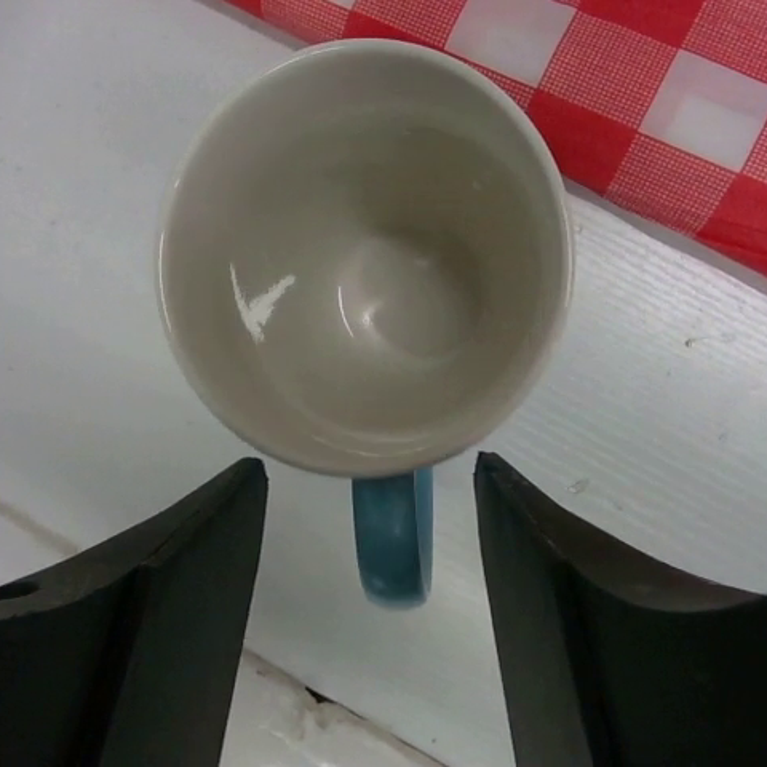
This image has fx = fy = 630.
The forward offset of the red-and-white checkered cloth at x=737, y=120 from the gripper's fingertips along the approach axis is 9 cm.
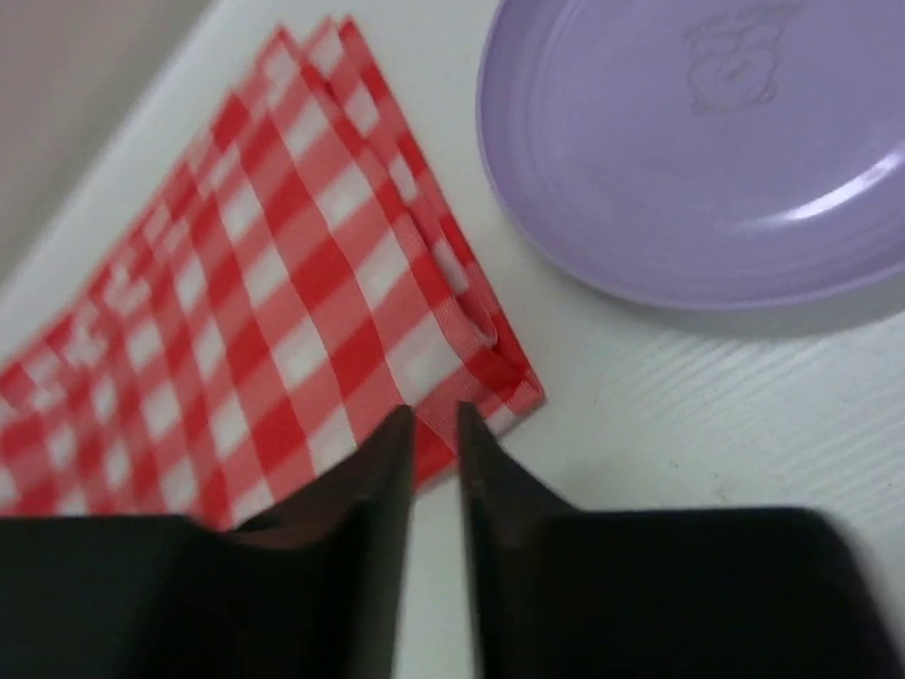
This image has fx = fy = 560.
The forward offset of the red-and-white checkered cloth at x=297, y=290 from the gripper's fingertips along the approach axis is 14 cm.
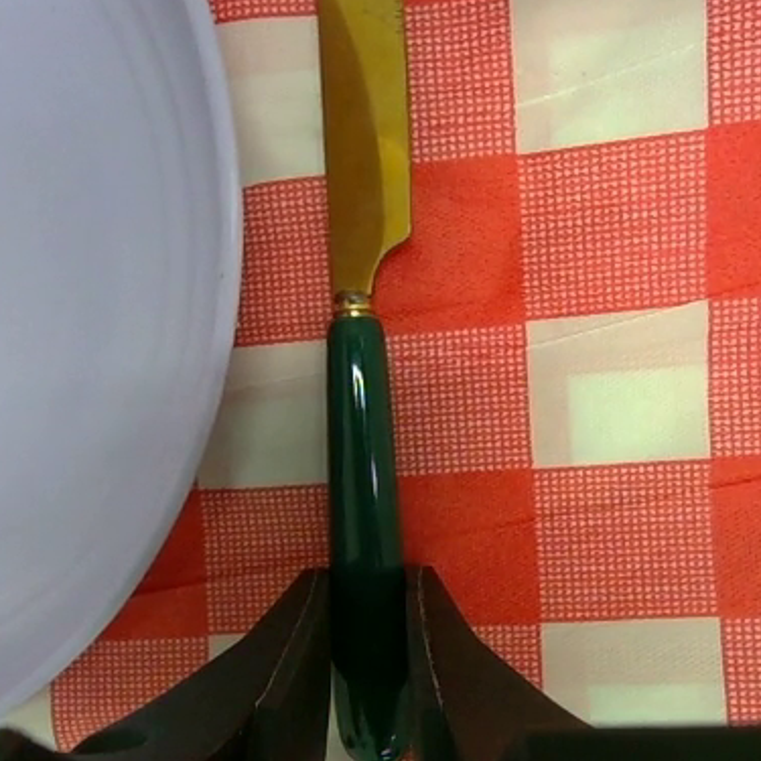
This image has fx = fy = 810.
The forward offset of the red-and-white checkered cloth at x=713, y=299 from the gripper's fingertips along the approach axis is 3 cm.
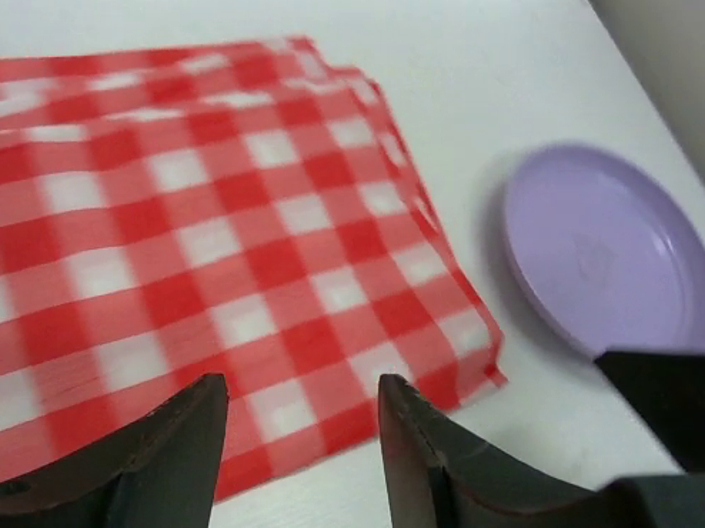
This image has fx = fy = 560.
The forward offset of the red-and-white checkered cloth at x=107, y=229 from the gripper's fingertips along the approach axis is 17 cm.
